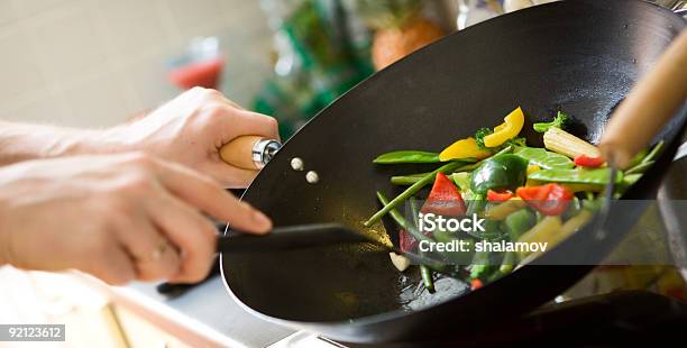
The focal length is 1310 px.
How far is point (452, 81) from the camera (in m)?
1.060
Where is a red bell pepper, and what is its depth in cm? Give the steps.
Location: (547, 198)
Opposite edges: (515, 192), (571, 200)
Apparent size = √((571 − 515)² + (200 − 192)²) = 57 px
Physical size ≈ 4.0 cm
Depth = focal length × physical size / apparent size = 1310 × 4.0 / 57 = 91.9 cm
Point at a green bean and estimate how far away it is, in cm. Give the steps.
Location: (424, 182)
Opposite edges: (364, 223), (512, 146)
Apparent size = √((512 − 364)² + (223 − 146)²) = 167 px
Physical size ≈ 13.1 cm
Depth = focal length × physical size / apparent size = 1310 × 13.1 / 167 = 102.8 cm
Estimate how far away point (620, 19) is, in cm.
95.2
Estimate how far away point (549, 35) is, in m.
1.009
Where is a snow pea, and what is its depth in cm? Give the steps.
Location: (576, 176)
Opposite edges: (528, 175), (622, 176)
Apparent size = √((622 − 528)² + (176 − 175)²) = 94 px
Physical size ≈ 6.6 cm
Depth = focal length × physical size / apparent size = 1310 × 6.6 / 94 = 92.0 cm
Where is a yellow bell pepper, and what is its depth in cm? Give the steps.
Location: (464, 150)
Opposite edges: (439, 154), (491, 152)
Apparent size = √((491 − 439)² + (154 − 152)²) = 52 px
Physical size ≈ 4.0 cm
Depth = focal length × physical size / apparent size = 1310 × 4.0 / 52 = 100.8 cm
